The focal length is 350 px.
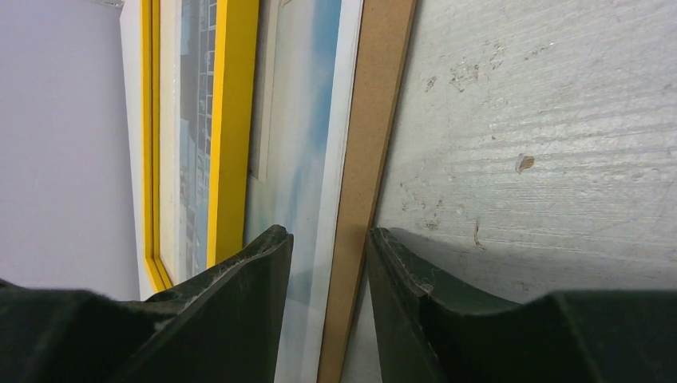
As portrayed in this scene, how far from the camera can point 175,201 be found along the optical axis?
1.384ft

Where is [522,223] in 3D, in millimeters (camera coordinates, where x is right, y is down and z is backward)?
(56, 10, -104)

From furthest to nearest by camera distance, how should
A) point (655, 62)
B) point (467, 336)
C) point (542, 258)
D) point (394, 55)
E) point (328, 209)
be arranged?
point (328, 209) > point (394, 55) > point (542, 258) > point (655, 62) > point (467, 336)

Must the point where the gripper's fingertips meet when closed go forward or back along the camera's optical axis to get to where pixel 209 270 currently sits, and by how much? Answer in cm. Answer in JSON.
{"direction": "back", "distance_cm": 5.6}

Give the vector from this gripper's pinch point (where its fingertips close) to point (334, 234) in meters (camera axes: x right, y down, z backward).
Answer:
(0.002, 0.003, -0.021)

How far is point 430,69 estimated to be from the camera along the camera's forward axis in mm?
126

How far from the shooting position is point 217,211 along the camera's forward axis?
0.768ft

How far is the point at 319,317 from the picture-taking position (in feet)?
0.616

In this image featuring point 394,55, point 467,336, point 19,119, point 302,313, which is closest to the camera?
point 467,336

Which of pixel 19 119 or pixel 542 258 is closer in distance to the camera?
pixel 542 258

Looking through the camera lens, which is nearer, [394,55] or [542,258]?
[542,258]

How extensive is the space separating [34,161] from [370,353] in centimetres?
78.6

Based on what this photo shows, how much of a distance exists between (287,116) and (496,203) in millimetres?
126

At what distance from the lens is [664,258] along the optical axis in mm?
79

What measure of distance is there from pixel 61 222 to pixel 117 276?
0.510 feet

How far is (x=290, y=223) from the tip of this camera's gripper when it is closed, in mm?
59

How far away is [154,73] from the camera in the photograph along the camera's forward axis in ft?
1.562

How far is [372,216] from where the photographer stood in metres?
0.152

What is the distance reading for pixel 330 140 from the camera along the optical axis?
168 millimetres

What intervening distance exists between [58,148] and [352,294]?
77.2cm

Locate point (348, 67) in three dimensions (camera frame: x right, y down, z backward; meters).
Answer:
(0.006, -0.055, -0.154)

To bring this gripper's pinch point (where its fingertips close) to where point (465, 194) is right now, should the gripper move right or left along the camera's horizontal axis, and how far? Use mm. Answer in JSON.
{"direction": "right", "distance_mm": 47}

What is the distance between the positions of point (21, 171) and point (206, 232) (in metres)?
0.571

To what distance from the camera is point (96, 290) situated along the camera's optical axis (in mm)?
715

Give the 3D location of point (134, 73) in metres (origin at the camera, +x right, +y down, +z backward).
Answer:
(-0.369, -0.217, -0.630)

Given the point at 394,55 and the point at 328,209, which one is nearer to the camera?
the point at 394,55

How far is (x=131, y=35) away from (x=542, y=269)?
2.435 feet
